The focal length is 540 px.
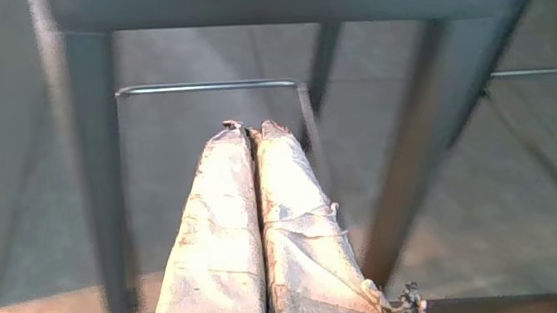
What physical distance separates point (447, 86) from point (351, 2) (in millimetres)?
142

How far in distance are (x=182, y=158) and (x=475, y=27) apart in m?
0.684

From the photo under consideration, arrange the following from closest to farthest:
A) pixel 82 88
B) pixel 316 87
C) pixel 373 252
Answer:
1. pixel 82 88
2. pixel 373 252
3. pixel 316 87

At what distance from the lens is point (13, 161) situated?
89.9 cm

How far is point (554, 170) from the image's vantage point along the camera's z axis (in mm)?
1141

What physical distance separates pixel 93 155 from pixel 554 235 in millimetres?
874

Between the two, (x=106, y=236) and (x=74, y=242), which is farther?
(x=74, y=242)

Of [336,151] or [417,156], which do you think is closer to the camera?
[417,156]

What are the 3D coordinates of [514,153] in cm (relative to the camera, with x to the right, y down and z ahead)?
(48.1, -0.5, 119.3)

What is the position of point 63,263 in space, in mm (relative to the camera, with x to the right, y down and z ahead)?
(-354, 177, 842)

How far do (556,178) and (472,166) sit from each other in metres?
0.151

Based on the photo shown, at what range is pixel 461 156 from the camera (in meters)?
1.166

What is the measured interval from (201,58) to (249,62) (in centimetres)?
11.9

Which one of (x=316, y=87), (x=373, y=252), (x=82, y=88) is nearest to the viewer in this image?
(x=82, y=88)

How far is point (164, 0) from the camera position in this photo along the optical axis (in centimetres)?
39.4

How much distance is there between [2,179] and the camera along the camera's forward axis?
32.71 inches

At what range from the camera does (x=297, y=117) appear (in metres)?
1.193

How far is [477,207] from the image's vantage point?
3.477 feet

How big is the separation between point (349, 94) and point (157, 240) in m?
0.594

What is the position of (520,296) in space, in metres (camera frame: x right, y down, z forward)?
(0.385, 0.227, 0.924)

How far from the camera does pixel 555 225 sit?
1.053 metres

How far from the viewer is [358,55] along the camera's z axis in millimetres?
1399

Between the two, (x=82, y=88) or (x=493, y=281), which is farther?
(x=493, y=281)
